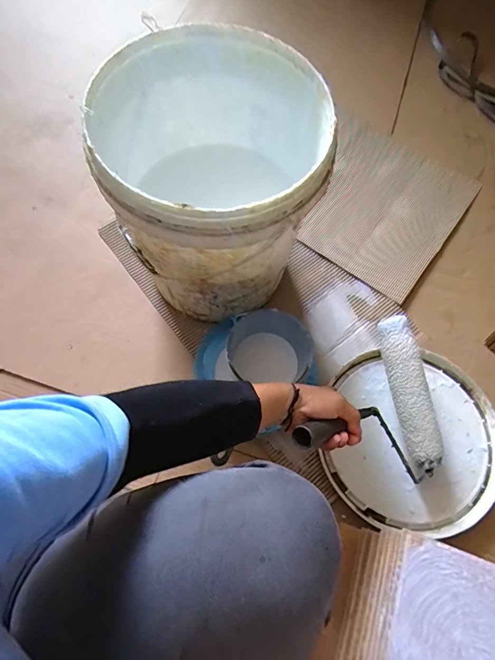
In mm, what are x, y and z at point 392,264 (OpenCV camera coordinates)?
(300, -134, 807)

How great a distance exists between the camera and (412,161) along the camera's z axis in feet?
2.987

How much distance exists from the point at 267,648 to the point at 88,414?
0.206 metres

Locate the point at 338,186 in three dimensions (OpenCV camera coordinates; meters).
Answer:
(0.197, -0.311, 0.845)

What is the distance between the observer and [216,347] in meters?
0.709

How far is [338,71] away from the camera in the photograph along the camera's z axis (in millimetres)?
1055

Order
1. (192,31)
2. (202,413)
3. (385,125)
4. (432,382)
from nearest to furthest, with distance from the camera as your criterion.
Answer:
(202,413), (192,31), (432,382), (385,125)

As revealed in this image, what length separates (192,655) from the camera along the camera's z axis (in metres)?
0.270

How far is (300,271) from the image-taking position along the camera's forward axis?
0.785m

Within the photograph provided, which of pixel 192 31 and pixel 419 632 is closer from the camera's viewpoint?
pixel 419 632

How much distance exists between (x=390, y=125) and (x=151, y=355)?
0.779 meters

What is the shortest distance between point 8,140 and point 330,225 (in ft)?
2.495

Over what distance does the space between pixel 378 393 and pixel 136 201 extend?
20.51 inches

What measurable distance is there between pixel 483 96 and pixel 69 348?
1121 mm

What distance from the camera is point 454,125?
3.068 ft

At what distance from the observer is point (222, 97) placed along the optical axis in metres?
0.607

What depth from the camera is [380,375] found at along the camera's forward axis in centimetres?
71.8

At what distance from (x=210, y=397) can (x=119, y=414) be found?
0.099 m

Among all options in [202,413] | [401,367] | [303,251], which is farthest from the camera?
[303,251]

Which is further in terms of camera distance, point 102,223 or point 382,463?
point 102,223

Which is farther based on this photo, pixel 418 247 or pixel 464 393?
pixel 418 247

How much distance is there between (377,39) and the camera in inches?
42.52

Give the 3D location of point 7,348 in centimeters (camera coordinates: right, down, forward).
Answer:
(-44.2, 3.4, 71.9)
